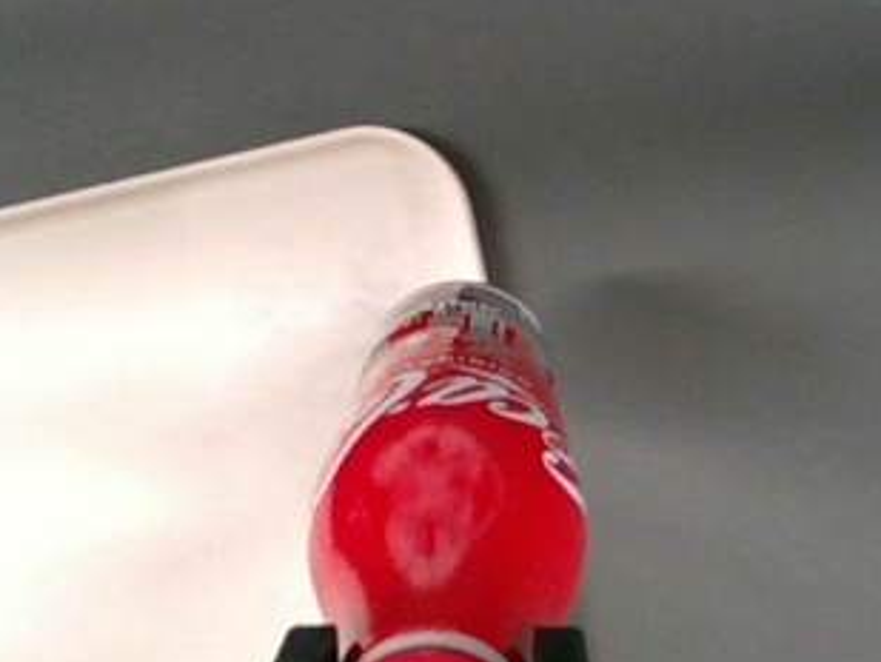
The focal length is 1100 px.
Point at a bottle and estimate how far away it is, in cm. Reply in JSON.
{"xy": [449, 517], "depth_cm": 16.7}
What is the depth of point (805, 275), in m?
0.366
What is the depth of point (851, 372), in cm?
36.8
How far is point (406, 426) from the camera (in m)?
0.185
